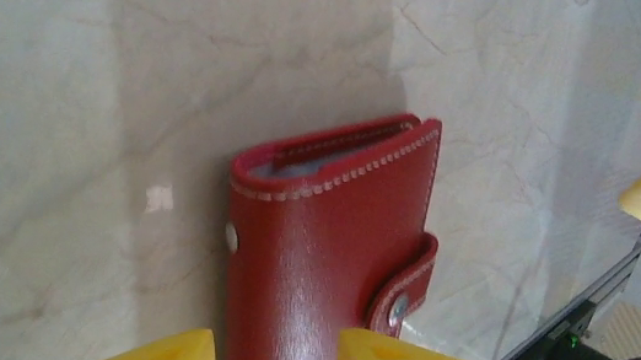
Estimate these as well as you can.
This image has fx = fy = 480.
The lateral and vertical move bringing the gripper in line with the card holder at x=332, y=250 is 13 millimeters to the right and 7 millimeters up.
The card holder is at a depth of 112 millimeters.
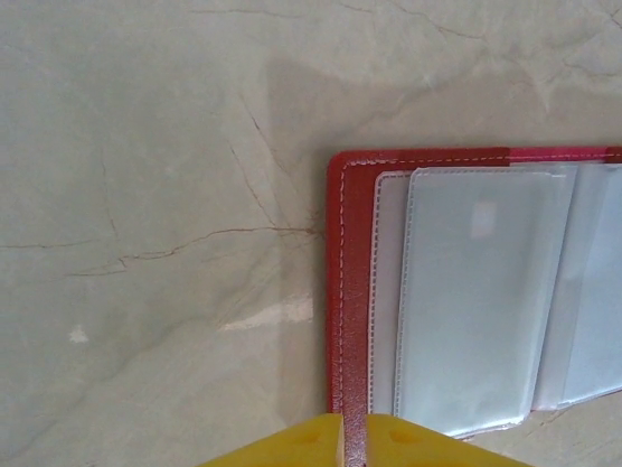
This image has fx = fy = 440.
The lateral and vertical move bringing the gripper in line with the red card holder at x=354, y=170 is 0 millimeters to the left and 46 millimeters up.
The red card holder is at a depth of 113 millimeters.
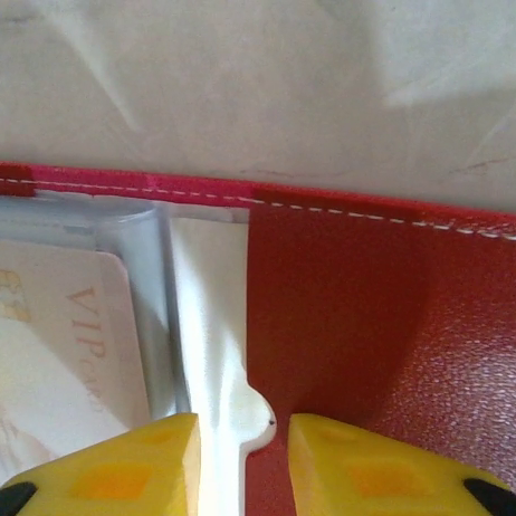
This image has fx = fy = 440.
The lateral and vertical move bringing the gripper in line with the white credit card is 43 millimeters to the left and 25 millimeters up.
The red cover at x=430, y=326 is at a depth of 73 millimeters.
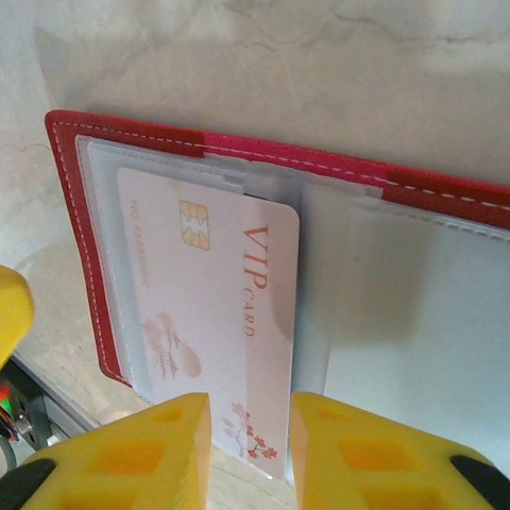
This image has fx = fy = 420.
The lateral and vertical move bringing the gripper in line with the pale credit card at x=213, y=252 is 8 millimeters to the left and 31 millimeters up.
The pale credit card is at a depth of 96 millimeters.
